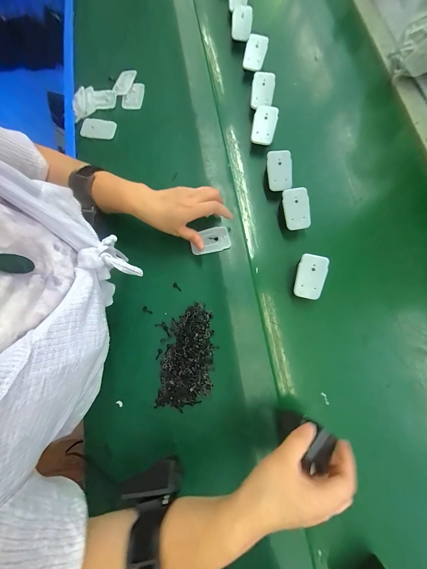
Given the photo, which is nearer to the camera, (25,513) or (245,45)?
(25,513)

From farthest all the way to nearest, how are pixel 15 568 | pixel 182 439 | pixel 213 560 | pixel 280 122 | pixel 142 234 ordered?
pixel 280 122, pixel 142 234, pixel 182 439, pixel 213 560, pixel 15 568

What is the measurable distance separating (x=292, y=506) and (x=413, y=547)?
5.908ft

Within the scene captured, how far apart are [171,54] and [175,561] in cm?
90.7

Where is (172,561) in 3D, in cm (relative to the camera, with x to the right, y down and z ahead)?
(-3.7, 25.3, 18.8)

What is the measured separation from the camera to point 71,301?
0.651 feet

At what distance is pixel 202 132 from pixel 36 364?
470 millimetres

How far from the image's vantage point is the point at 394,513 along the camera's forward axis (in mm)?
1221

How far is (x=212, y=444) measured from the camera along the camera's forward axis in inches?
11.71

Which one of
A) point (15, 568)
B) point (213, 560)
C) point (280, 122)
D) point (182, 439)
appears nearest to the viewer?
point (15, 568)

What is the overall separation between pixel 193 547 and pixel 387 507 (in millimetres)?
1880

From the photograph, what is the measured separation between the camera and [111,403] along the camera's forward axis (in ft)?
1.05

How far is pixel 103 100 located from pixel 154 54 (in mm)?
299

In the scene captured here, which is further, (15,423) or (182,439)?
(182,439)

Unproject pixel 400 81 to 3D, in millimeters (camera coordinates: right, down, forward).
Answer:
(362, -392, 399)

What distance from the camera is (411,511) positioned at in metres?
1.20

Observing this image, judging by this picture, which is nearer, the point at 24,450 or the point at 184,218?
the point at 24,450

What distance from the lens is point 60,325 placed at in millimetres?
185

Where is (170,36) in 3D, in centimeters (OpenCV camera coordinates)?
(-10.7, -61.4, 51.1)

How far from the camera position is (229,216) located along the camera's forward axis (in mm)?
347

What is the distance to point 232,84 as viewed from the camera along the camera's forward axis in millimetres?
502

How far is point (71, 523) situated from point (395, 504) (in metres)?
1.96

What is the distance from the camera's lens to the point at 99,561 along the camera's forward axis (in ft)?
0.69
